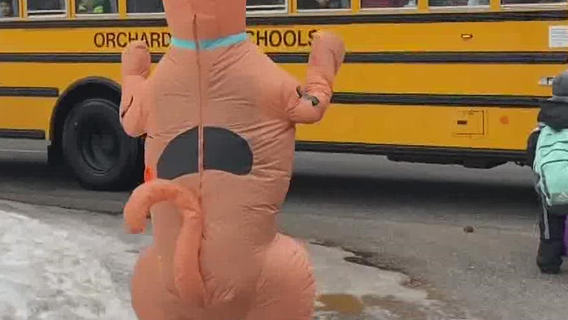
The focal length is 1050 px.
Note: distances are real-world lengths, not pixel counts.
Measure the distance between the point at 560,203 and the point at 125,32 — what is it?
187 inches

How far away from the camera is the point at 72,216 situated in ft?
28.8

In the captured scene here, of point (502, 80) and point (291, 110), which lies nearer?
point (291, 110)

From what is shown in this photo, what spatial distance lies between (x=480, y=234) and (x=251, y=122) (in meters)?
4.48

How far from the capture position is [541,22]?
768 centimetres

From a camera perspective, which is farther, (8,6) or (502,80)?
(8,6)

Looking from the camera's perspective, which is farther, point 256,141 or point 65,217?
point 65,217

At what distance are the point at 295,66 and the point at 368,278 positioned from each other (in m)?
2.75

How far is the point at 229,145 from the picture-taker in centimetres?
350

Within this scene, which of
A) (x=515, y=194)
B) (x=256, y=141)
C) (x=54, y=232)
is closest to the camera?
(x=256, y=141)

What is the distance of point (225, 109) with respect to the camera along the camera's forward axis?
11.5 feet

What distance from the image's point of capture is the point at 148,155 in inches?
145

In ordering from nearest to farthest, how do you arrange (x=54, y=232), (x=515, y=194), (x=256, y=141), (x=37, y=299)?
(x=256, y=141) → (x=37, y=299) → (x=54, y=232) → (x=515, y=194)

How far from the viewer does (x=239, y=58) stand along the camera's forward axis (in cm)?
354

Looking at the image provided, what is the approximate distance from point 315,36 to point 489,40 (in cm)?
436

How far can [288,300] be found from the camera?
3.56 meters

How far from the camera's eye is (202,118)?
11.6 ft

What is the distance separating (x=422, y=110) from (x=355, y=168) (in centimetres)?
307

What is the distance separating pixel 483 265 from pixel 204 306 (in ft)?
11.7

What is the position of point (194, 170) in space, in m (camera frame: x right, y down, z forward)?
(-0.29, 0.03, 3.51)

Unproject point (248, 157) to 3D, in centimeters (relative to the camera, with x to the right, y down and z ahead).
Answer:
(-12, -1, 351)

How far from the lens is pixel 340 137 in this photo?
871 cm

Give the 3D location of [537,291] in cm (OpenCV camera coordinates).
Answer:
(147, 76, 603)
